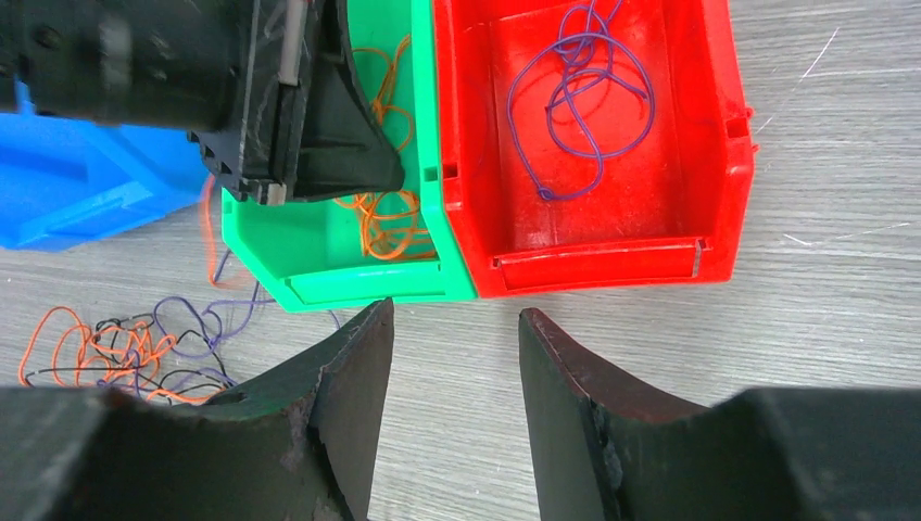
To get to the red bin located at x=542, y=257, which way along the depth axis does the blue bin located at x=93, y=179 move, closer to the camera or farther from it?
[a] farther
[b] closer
[b]
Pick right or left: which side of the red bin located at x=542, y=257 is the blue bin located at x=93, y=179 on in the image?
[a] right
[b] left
[b]
